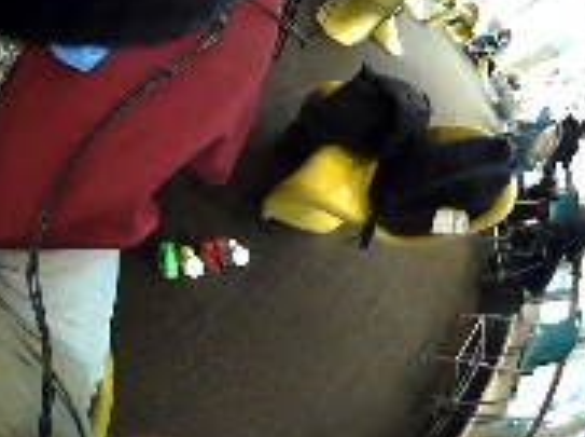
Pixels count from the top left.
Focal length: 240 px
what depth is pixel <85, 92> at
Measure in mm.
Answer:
About 187 mm.
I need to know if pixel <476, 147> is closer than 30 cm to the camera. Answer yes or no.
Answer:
no
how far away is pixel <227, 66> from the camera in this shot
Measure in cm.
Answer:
26.8 cm.
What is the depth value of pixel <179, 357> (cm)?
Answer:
I'd say 93.1 cm.
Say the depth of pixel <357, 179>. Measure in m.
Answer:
About 0.750 m.
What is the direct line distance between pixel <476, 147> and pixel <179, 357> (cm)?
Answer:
approx 129.0 cm
